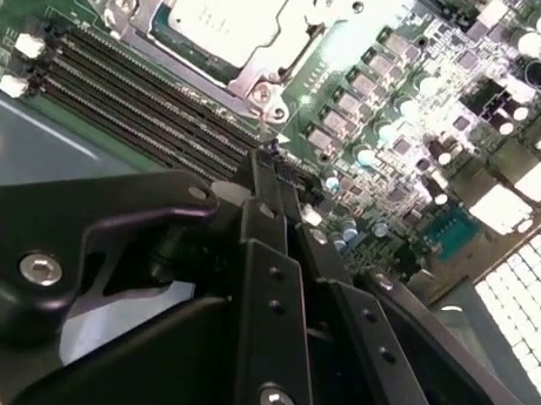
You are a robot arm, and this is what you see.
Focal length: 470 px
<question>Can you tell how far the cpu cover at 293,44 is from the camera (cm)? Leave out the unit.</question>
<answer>19.6</answer>
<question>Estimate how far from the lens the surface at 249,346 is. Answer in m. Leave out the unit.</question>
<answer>0.073</answer>
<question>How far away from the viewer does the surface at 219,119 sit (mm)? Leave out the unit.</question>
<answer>218</answer>
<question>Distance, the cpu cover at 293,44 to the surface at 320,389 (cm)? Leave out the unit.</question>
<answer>15.0</answer>
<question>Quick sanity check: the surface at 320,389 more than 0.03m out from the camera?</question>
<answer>yes</answer>
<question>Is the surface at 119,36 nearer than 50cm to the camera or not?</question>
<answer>yes</answer>
